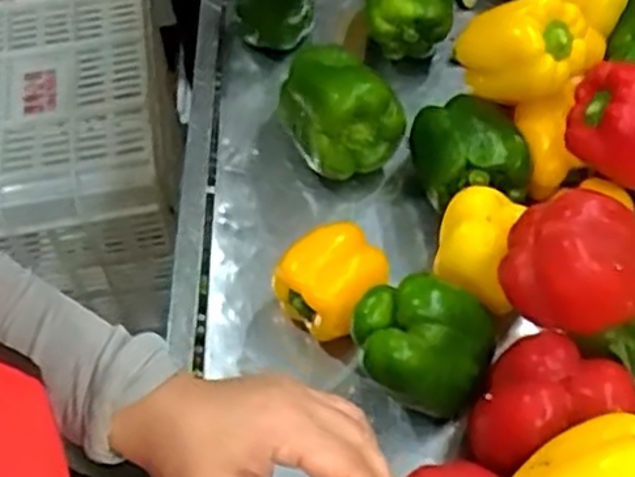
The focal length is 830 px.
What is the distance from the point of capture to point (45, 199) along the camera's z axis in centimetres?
101.7

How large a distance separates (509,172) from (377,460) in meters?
0.295

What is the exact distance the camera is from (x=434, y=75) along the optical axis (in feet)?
2.632

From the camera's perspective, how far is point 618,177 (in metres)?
0.608

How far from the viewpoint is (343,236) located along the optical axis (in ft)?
2.001

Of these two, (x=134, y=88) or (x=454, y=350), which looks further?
(x=134, y=88)

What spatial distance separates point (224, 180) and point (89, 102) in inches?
18.13

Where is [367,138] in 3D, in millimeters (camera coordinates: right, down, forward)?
(41, -82, 684)

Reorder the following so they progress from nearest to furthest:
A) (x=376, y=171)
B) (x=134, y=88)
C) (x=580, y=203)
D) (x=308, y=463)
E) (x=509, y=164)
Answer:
1. (x=308, y=463)
2. (x=580, y=203)
3. (x=509, y=164)
4. (x=376, y=171)
5. (x=134, y=88)

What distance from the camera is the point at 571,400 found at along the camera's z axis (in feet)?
1.660

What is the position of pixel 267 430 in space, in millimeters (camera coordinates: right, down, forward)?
(-24, 93, 401)

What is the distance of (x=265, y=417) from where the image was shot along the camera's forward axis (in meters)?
0.404

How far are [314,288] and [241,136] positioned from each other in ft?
0.856

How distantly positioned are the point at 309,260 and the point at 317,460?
0.714 feet

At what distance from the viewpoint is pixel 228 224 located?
682 millimetres

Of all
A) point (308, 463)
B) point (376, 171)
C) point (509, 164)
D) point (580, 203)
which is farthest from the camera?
point (376, 171)

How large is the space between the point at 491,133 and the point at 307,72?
162 millimetres

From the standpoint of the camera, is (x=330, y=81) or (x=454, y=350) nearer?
(x=454, y=350)

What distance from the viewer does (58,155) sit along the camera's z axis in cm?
105.4

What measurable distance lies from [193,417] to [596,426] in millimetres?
221

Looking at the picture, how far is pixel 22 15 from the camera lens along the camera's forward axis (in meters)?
1.181

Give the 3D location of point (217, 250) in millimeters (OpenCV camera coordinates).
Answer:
(-81, 10, 672)

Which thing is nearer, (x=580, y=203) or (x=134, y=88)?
(x=580, y=203)
